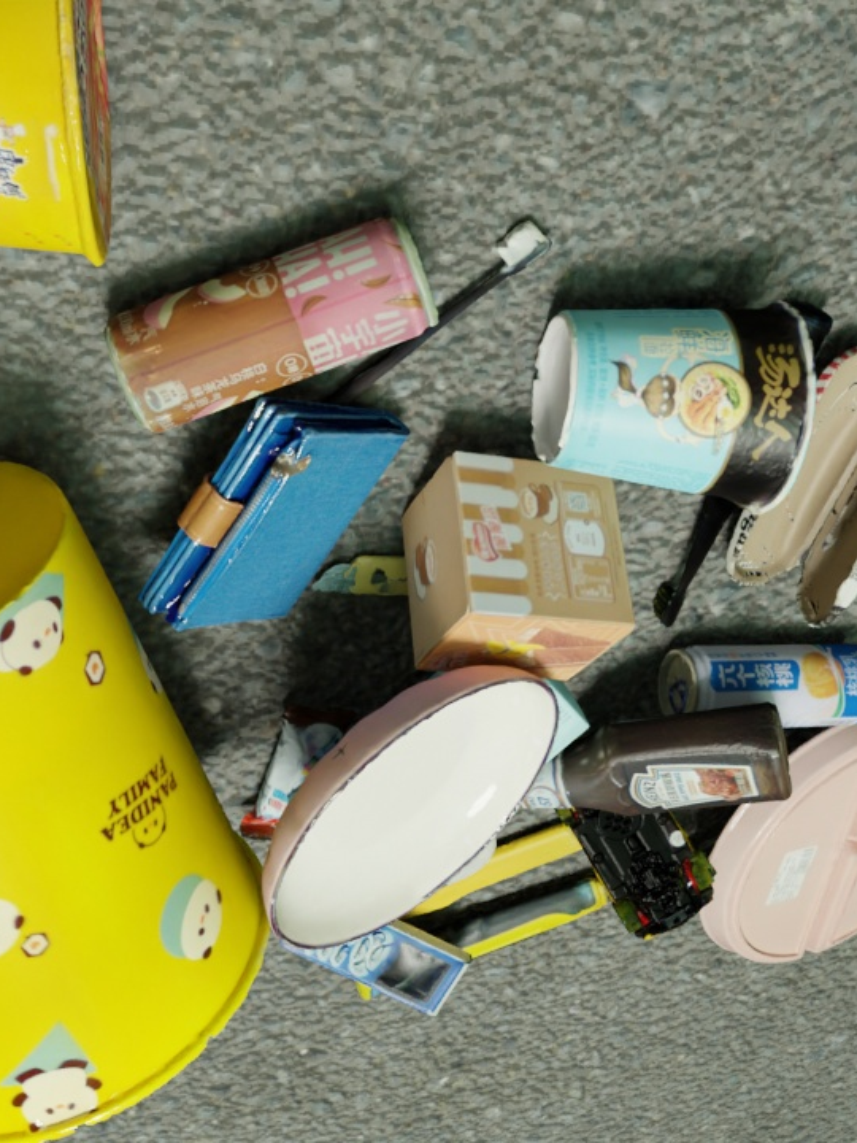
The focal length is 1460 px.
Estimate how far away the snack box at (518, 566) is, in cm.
77.1
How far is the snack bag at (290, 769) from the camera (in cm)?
87.6
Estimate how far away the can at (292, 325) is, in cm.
68.0
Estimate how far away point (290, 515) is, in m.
0.718
